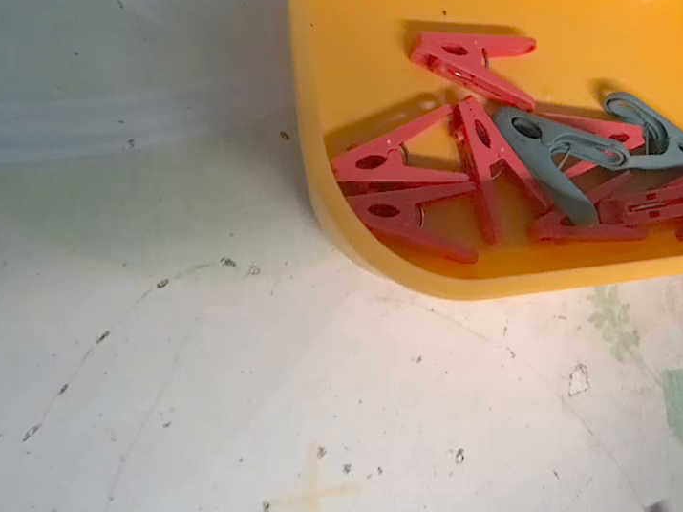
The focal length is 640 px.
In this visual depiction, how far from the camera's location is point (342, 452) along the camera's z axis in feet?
0.80

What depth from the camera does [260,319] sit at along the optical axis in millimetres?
241

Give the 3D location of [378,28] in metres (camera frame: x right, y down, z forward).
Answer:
(0.016, -0.087, 0.257)

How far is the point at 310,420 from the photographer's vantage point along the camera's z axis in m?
0.24

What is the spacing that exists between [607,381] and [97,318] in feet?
0.64

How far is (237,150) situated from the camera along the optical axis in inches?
9.63

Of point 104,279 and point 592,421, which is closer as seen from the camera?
point 104,279

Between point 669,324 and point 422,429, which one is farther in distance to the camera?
point 669,324

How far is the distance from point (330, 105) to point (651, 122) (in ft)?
0.49

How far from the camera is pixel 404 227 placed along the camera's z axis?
23.9cm

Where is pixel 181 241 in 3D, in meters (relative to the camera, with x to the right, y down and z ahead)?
(-0.051, -0.006, 0.238)

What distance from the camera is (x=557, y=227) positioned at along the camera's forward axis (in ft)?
0.84

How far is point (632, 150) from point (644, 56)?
5.2cm

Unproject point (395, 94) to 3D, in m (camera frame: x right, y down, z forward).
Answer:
(0.023, -0.061, 0.257)

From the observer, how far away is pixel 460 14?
10.47 inches

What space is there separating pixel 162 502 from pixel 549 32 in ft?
0.74

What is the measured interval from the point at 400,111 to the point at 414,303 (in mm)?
71

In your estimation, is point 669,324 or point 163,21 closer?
point 163,21

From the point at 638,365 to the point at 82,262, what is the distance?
0.22m

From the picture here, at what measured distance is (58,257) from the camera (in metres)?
0.23

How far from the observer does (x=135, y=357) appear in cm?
23.2
